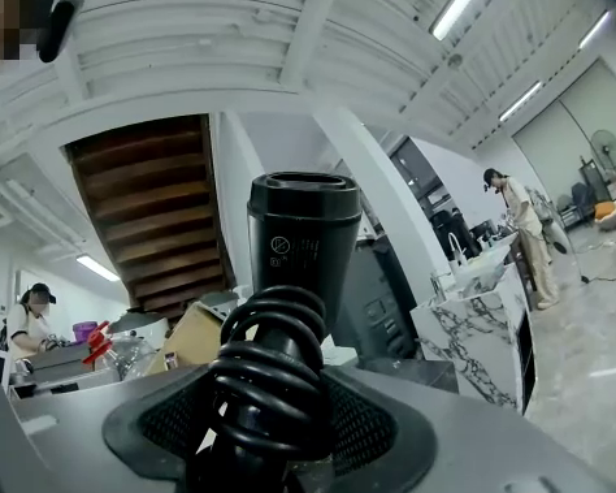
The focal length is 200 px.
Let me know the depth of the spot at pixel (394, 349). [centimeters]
I'd say 112.1 centimeters.
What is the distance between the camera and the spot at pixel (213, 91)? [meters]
1.192 meters, roughly.
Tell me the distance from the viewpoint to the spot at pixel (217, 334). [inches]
The depth is 21.4 inches.
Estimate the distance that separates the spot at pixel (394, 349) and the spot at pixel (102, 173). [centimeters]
About 271.7 centimeters apart.
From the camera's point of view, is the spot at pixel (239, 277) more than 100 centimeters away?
Yes
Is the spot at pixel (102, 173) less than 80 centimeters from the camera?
No
